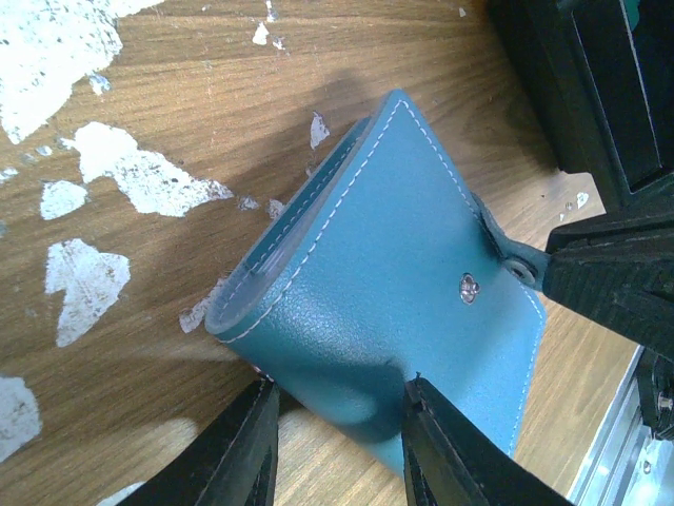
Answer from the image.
(1) Estimate how far from the lens the surface at (374, 369) is. Roughly is fine. Don't use digits.
Solution: Nine centimetres.
(2) Estimate how far from the lens the surface at (493, 88) is. Roughly is fine. Don't use digits.
Solution: Seventeen centimetres.
(3) Estimate how far from the lens the surface at (609, 149) is. Roughly is fine. Don't use digits.
Solution: Seventeen centimetres.
(4) Estimate how far from the lens the surface at (175, 425) is. Roughly is fine. Don't use digits.
Solution: Eight centimetres.
(5) Estimate how far from the lens the surface at (257, 446) is. Roughly is fine. Don't use digits.
Solution: Eight centimetres.
(6) Estimate how far from the lens the surface at (488, 351) is. Roughly is fine. Don't use digits.
Solution: Twelve centimetres.
(7) If I'm looking through this camera, how far away is the surface at (48, 90)? Roughly is fine. Don't use digits.
Solution: Seven centimetres.
(8) how far is it the surface at (374, 369) to the surface at (175, 425)
Roughly is fine. Don't use digits.
Solution: Four centimetres.
